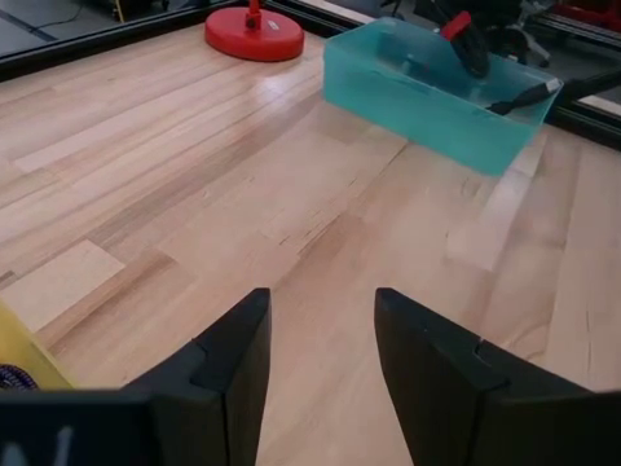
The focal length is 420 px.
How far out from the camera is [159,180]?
1.199 feet

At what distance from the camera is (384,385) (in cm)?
26.6

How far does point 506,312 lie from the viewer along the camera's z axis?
331mm

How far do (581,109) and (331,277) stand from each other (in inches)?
20.22

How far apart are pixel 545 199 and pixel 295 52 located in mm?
388

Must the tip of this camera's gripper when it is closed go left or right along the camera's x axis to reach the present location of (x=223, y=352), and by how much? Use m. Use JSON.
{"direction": "left", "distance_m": 0.019}

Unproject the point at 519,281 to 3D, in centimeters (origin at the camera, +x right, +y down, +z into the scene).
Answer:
(17.4, 4.1, 35.8)

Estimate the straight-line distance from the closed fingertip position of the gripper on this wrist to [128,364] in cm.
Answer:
18.3

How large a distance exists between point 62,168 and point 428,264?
325 mm

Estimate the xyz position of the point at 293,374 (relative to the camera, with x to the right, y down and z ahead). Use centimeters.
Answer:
(-1.1, 8.8, 25.9)

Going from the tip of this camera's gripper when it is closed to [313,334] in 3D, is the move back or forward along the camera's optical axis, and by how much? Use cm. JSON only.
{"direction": "forward", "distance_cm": 17.3}

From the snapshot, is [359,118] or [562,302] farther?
[359,118]

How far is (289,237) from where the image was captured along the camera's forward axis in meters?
0.345

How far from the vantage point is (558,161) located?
52.9 cm

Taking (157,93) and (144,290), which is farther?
(157,93)

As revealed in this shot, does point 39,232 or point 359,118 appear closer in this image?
point 39,232

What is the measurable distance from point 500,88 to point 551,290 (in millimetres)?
337

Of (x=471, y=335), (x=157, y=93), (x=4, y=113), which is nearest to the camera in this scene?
(x=471, y=335)

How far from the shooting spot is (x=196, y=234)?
327mm

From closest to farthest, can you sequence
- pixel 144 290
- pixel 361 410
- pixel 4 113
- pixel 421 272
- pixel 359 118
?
pixel 361 410 → pixel 144 290 → pixel 421 272 → pixel 4 113 → pixel 359 118

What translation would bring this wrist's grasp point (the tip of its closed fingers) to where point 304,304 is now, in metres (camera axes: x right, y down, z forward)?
(-0.009, 0.031, 0.189)

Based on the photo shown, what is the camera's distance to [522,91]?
0.563m

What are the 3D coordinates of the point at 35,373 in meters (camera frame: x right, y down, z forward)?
(-0.156, 0.080, 0.227)

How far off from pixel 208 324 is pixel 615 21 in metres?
4.607

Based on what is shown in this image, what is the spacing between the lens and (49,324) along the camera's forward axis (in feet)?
0.820

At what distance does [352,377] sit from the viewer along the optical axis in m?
0.266

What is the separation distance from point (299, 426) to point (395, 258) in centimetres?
16.3
